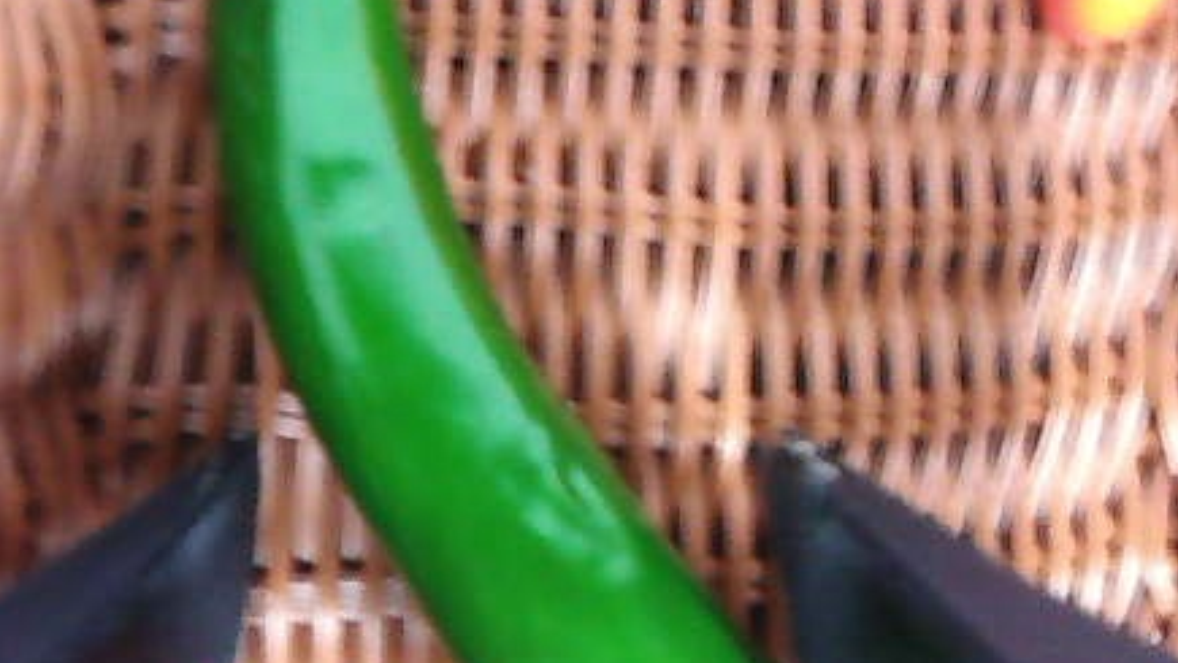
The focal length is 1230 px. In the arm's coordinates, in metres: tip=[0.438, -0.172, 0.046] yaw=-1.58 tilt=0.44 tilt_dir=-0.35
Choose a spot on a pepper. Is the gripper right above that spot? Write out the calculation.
Pepper: at (415, 388)
Spot straight below the gripper: (526, 521)
Gap right in the picture ≈ -0.011 m
Gap up in the picture ≈ 0.014 m
Picture right, in the arm's axes = (cos(yaw), sin(yaw)) = (cos(-1.58), sin(-1.58)) = (-0.009, -1.000)
Picture up, in the arm's axes = (-sin(yaw), cos(yaw)) = (1.000, -0.009)
Move = gap right × picture right + gap up × picture up = -0.011 × (-0.009, -1.000) + 0.014 × (1.000, -0.009) = (0.014, 0.011) m
Goal = tip + move = (0.438, -0.172) + (0.014, 0.011) = (0.452, -0.161) m
Distance to move = √(0.014² + 0.011²) = 0.018 m
Lined up (within 0.02 m)? 0.018 < 0.02, so yes
